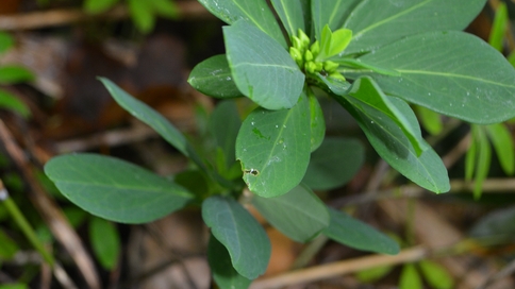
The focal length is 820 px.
The scene depth at the rosette of leaves located at [305, 70] is 10.2 in.
